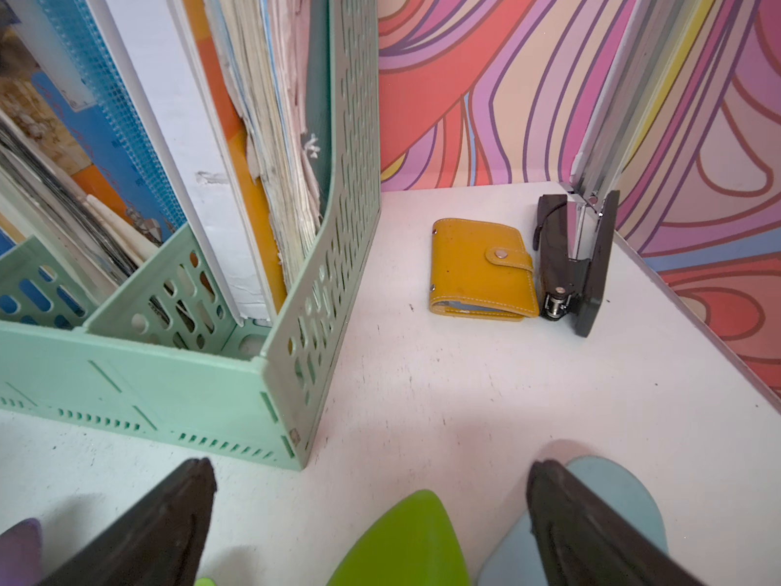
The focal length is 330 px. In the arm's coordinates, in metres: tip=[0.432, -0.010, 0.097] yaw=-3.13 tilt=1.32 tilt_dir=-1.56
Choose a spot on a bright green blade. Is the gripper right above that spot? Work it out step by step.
Bright green blade: pixel (401, 542)
Where the gripper would land: (380, 558)
Gap right in the picture ≈ 0.010 m
Gap up in the picture ≈ 0.005 m
Picture right, in the arm's axes = (cos(yaw), sin(yaw)) = (cos(-3.13), sin(-3.13)) = (-1.000, -0.012)
Picture up, in the arm's axes = (-sin(yaw), cos(yaw)) = (0.012, -1.000)
Move = gap right · picture right + gap up · picture up = 0.010 · (-1.000, -0.012) + 0.005 · (0.012, -1.000) = (-0.010, -0.005) m
Goal = tip + move = (0.432, -0.010) + (-0.010, -0.005) = (0.422, -0.015) m
Distance to move = √((-0.010)² + (-0.005)²) = 0.011 m
Lined up (within 0.02 m)? 0.011 < 0.02, so yes
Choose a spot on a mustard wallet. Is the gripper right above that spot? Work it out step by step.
Mustard wallet: pixel (482, 269)
Where the gripper would land: (380, 558)
Gap right in the picture ≈ 0.087 m
Gap up in the picture ≈ 0.187 m
Picture right, in the arm's axes = (cos(yaw), sin(yaw)) = (cos(-3.13), sin(-3.13)) = (-1.000, -0.012)
Picture up, in the arm's axes = (-sin(yaw), cos(yaw)) = (0.012, -1.000)
Move = gap right · picture right + gap up · picture up = 0.087 · (-1.000, -0.012) + 0.187 · (0.012, -1.000) = (-0.085, -0.188) m
Goal = tip + move = (0.432, -0.010) + (-0.085, -0.188) = (0.347, -0.198) m
Distance to move = √((-0.085)² + (-0.188)²) = 0.206 m
Lined up (within 0.02 m)? 0.206 ≥ 0.02, so no
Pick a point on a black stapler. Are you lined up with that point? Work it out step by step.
Black stapler: pixel (573, 264)
Where the gripper would land: (380, 558)
Gap right in the picture ≈ 0.163 m
Gap up in the picture ≈ 0.185 m
Picture right, in the arm's axes = (cos(yaw), sin(yaw)) = (cos(-3.13), sin(-3.13)) = (-1.000, -0.012)
Picture up, in the arm's axes = (-sin(yaw), cos(yaw)) = (0.012, -1.000)
Move = gap right · picture right + gap up · picture up = 0.163 · (-1.000, -0.012) + 0.185 · (0.012, -1.000) = (-0.161, -0.187) m
Goal = tip + move = (0.432, -0.010) + (-0.161, -0.187) = (0.271, -0.197) m
Distance to move = √((-0.161)² + (-0.187)²) = 0.247 m
Lined up (within 0.02 m)? 0.247 ≥ 0.02, so no
